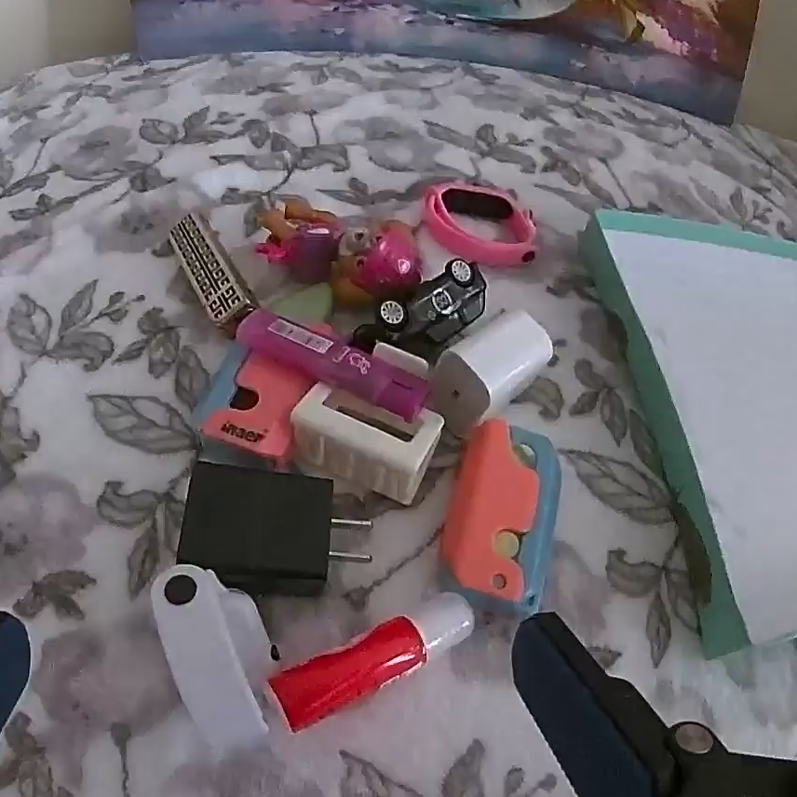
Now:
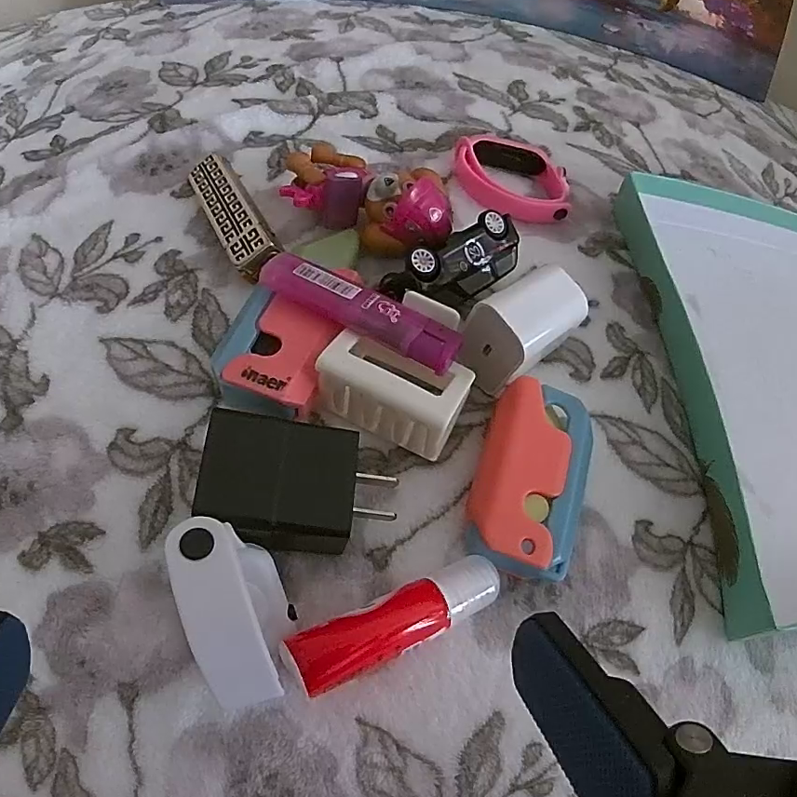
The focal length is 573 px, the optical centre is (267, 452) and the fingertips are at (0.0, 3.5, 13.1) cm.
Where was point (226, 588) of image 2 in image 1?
[210, 631]
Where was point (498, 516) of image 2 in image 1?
[469, 554]
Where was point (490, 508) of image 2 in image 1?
[461, 547]
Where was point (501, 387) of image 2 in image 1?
[470, 430]
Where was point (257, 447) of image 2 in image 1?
[237, 496]
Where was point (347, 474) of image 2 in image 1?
[323, 520]
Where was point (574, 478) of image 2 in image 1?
[544, 513]
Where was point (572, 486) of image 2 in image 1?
[541, 521]
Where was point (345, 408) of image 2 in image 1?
[320, 457]
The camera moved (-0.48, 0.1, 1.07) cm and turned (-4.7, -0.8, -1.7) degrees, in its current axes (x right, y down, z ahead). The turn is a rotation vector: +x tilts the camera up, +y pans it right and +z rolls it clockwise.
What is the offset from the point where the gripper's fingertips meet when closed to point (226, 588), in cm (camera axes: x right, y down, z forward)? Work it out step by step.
Same point in image 1: (210, 631)
Lens distortion: too large to triangulate
Depth ≈ 14.6 cm
Right of the camera = (x - centre x) · depth / focal length = (226 - 267) · 14.6 / 573 = -1.0 cm
Down from the camera = (y - centre y) · depth / focal length = (588 - 452) · 14.6 / 573 = 3.5 cm
Offset = (right, down, depth) - fingertips = (-1.0, 3.5, 14.6) - (0.0, 3.5, 13.1) = (-1.0, 0.0, 1.5) cm
Between the fingers? maybe
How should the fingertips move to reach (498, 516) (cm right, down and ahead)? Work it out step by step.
Same point in image 1: (469, 554)
Lens distortion: too large to triangulate
Depth ≈ 17.7 cm
Right of the camera ≈ 7.6 cm
Down from the camera ≈ 2.1 cm
Offset = (right, down, depth) - fingertips = (7.6, 2.1, 17.7) - (0.0, 3.5, 13.1) = (7.6, -1.4, 4.6) cm
Between the fingers? no
